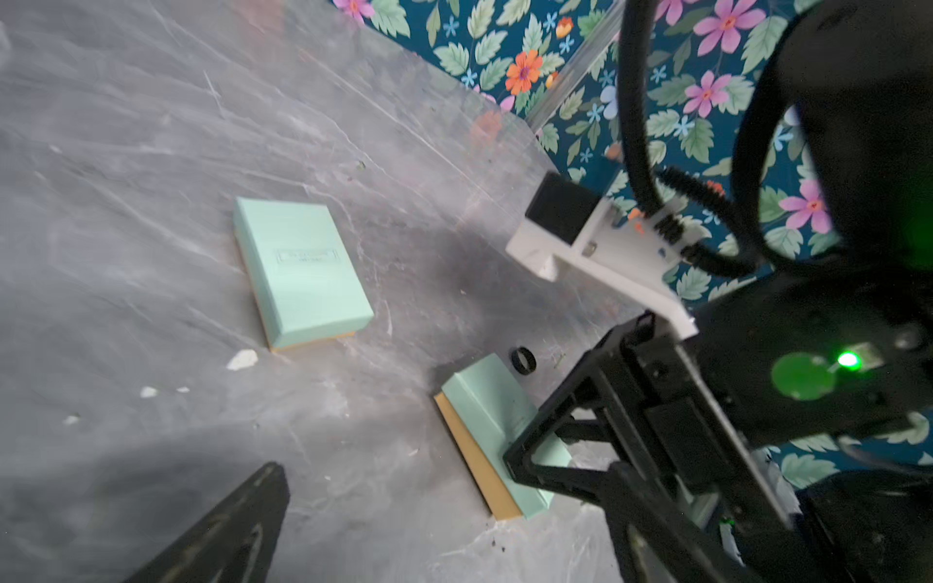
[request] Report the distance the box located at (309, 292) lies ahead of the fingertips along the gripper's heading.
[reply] 8.6 cm
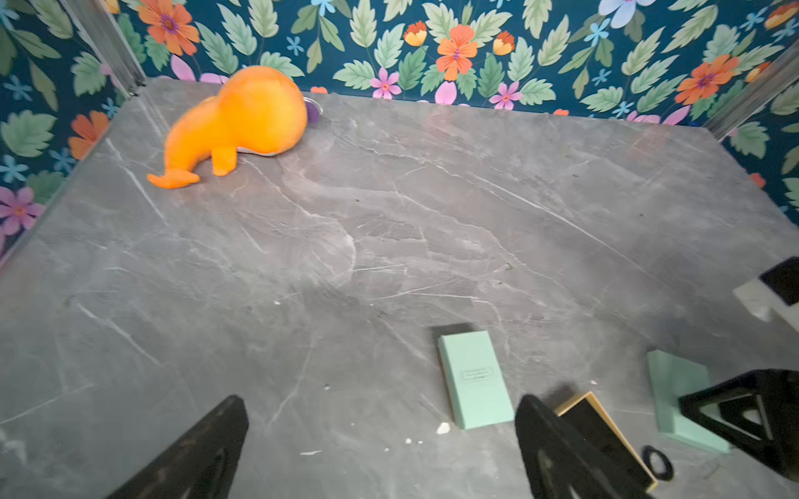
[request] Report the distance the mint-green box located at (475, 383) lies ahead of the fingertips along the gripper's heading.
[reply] 12.2 cm
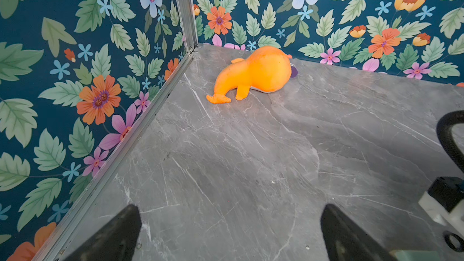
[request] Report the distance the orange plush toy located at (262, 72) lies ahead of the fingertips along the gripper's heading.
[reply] 37.2 cm
